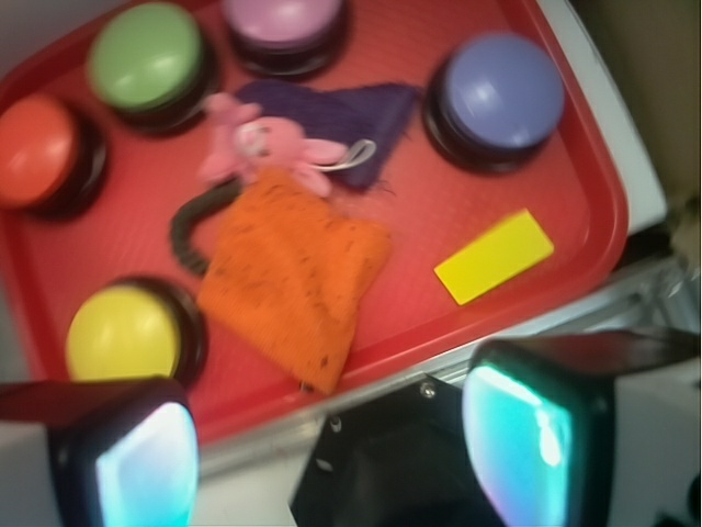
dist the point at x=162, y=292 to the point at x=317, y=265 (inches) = 3.9
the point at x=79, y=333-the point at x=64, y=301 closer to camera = point at x=79, y=333
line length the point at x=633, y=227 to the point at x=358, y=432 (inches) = 9.2
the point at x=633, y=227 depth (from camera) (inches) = 9.3
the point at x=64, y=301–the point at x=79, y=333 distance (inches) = 2.2
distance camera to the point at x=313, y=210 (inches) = 8.5
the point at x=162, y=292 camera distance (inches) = 8.8
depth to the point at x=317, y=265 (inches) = 8.3
